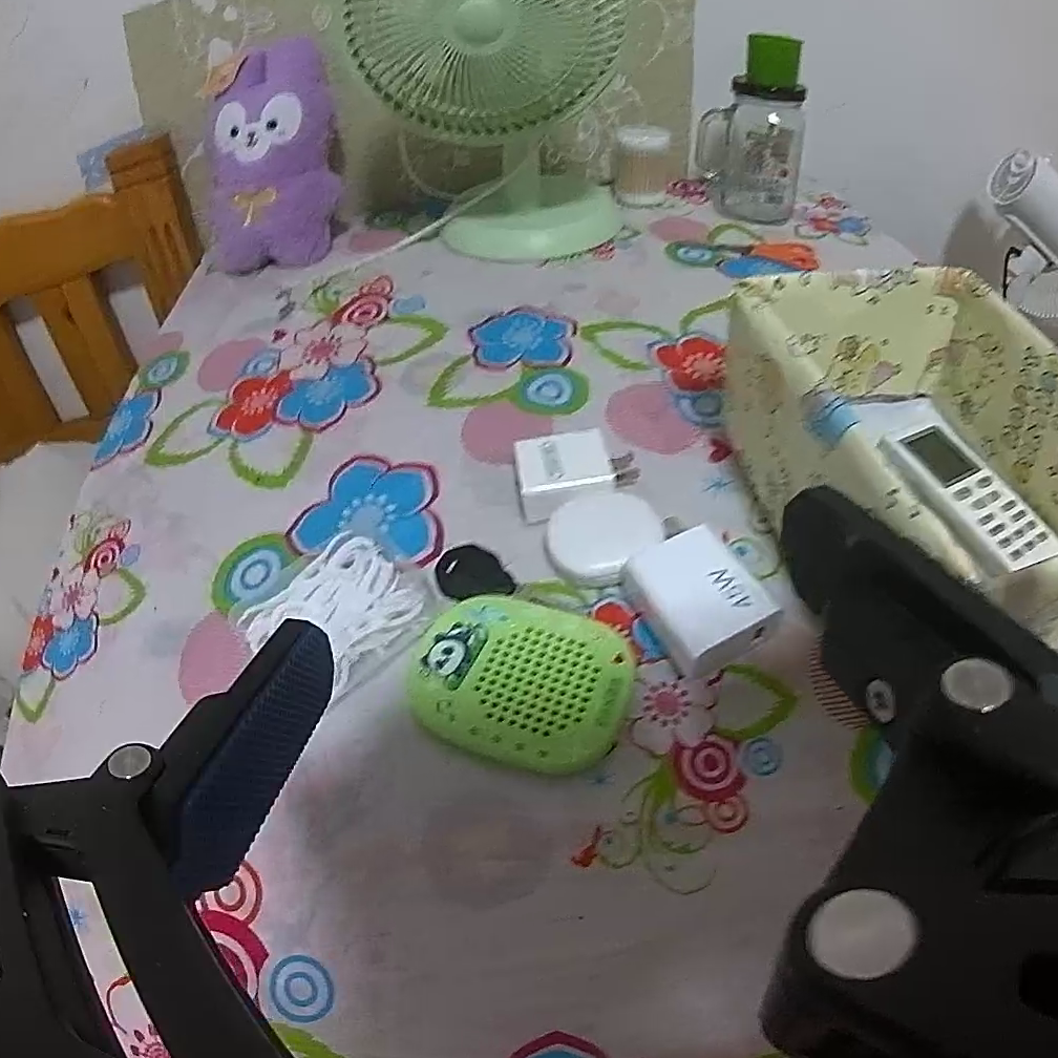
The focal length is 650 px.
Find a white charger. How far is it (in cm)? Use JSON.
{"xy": [707, 610], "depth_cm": 25.0}
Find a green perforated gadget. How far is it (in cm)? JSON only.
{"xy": [515, 681], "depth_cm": 24.5}
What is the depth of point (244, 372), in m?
0.417
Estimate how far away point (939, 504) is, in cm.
29.0
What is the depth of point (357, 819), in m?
0.204
